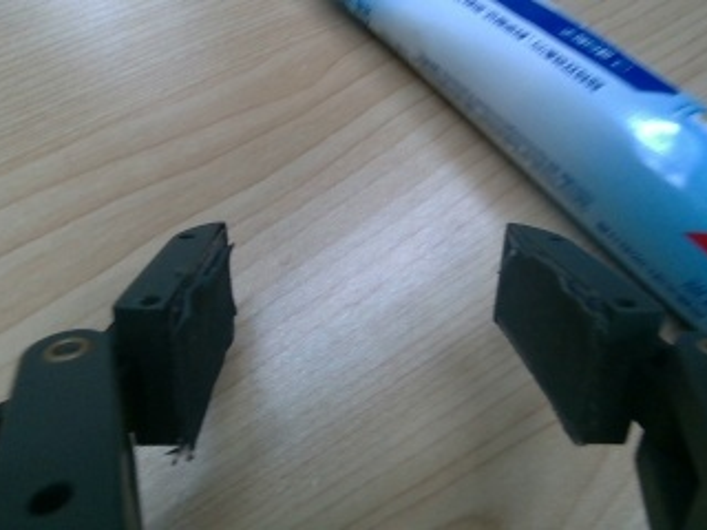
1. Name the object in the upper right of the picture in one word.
Tube
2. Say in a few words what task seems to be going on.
Possibly picking up a tube
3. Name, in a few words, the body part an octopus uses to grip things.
Suckers on its arms
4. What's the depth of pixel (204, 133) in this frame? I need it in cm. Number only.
14.2
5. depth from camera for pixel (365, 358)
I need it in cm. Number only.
11.9
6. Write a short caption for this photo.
Open gripper near a tube
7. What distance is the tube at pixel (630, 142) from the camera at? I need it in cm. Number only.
11.4
